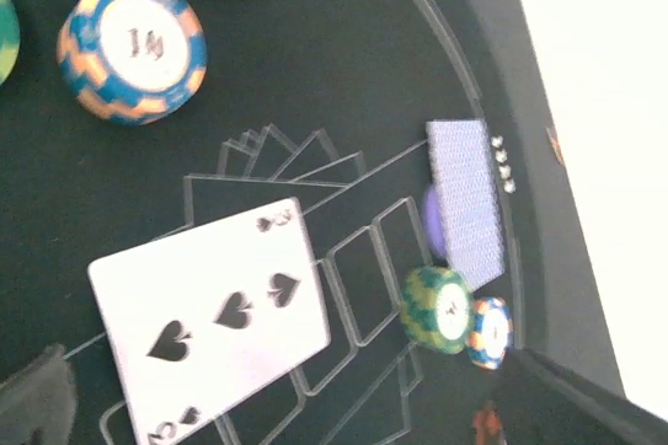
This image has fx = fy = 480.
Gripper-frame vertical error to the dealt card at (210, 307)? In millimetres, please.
Down: 28 millimetres.

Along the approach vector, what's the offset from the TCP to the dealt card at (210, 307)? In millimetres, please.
58 millimetres.

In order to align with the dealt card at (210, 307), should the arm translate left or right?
Left.

